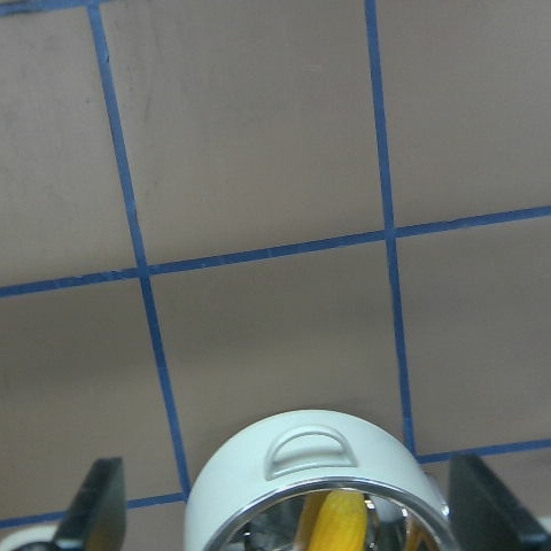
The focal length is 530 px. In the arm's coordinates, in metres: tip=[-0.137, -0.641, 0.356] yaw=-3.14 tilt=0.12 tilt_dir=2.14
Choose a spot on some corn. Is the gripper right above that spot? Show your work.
Corn: at (341, 527)
Spot straight below the gripper: (230, 262)
Error right in the image ≈ 0.092 m
Error up in the image ≈ -0.223 m
Image right, in the arm's axes = (cos(yaw), sin(yaw)) = (cos(-3.14), sin(-3.14)) = (-1.000, -0.002)
Image up, in the arm's axes = (-sin(yaw), cos(yaw)) = (0.002, -1.000)
Move = error right · image right + error up · image up = 0.092 · (-1.000, -0.002) + (-0.223) · (0.002, -1.000) = (-0.092, 0.223) m
New position = tip + move = (-0.137, -0.641) + (-0.092, 0.223) = (-0.229, -0.418) m
Length of the move = √((-0.092)² + 0.223²) = 0.241 m
Lined up (within 0.02 m)? 0.241 ≥ 0.02, so no
